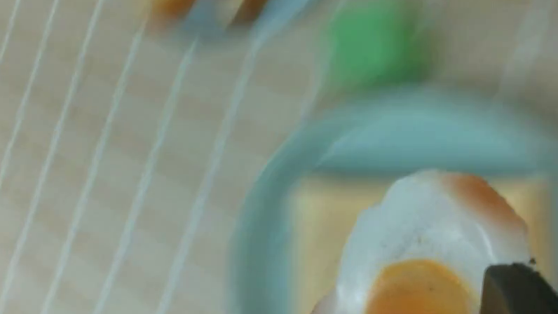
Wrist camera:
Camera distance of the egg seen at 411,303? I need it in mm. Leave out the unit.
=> 134
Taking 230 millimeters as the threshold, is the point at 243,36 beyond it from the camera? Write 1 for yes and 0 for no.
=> 1
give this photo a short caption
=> a fried egg held above a pale blue-green plate on a striped beige surface.
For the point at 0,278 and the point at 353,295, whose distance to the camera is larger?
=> point at 0,278
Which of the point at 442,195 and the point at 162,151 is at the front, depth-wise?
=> point at 442,195
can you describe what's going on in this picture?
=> a fried egg is being held up close to the camera, with a dark gripper tip showing at the right edge. below it is a pale blue-green plate with something flat and yellowish on it, all resting on a beige surface with white stripes. a blurry green object and part of another bluish dish are near the top.
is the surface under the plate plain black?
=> no, it's beige with white stripes
